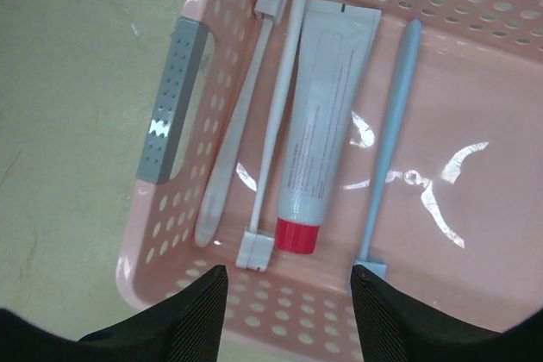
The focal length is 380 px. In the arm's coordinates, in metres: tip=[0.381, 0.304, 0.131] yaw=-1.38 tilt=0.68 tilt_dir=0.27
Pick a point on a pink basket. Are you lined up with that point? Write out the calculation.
Pink basket: pixel (515, 230)
Going straight down, the gripper lands at: (298, 227)
Offset right in the image ≈ 0.149 m
Offset up in the image ≈ -0.008 m
Image right, in the arm's axes = (cos(yaw), sin(yaw)) = (cos(-1.38), sin(-1.38)) = (0.190, -0.982)
Image up, in the arm's axes = (-sin(yaw), cos(yaw)) = (0.982, 0.190)
Move = offset right * image right + offset up * image up = 0.149 * (0.190, -0.982) + (-0.008) * (0.982, 0.190) = (0.020, -0.148) m
New position = tip + move = (0.381, 0.304) + (0.020, -0.148) = (0.401, 0.156) m
Length of the move = sqrt(0.020^2 + (-0.148)^2) = 0.149 m
Lined up (within 0.02 m)? 0.149 >= 0.02, so no
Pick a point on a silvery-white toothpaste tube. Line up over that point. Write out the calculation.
Silvery-white toothpaste tube: pixel (340, 25)
Going straight down, the gripper lands at: (298, 227)
Offset right in the image ≈ 0.027 m
Offset up in the image ≈ 0.126 m
Image right, in the arm's axes = (cos(yaw), sin(yaw)) = (cos(-1.38), sin(-1.38)) = (0.190, -0.982)
Image up, in the arm's axes = (-sin(yaw), cos(yaw)) = (0.982, 0.190)
Move = offset right * image right + offset up * image up = 0.027 * (0.190, -0.982) + 0.126 * (0.982, 0.190) = (0.129, -0.003) m
New position = tip + move = (0.381, 0.304) + (0.129, -0.003) = (0.510, 0.301) m
Length of the move = sqrt(0.129^2 + (-0.003)^2) = 0.129 m
Lined up before moving (within 0.02 m)? 0.129 >= 0.02, so no
